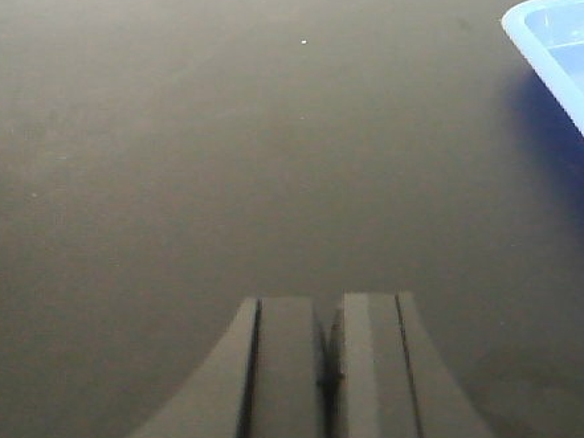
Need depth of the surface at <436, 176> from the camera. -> 34.9 cm.
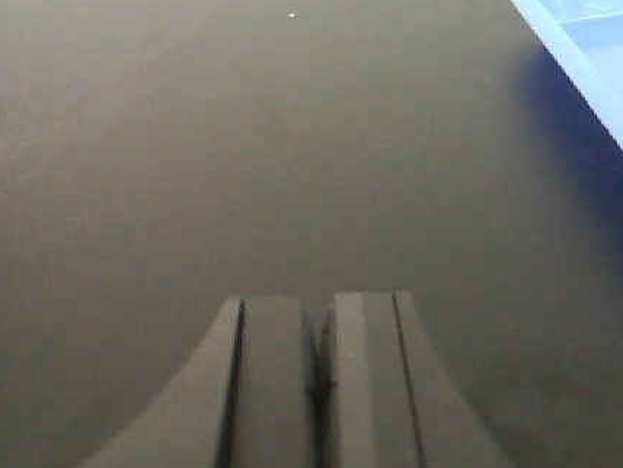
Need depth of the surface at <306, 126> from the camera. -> 39.3 cm.
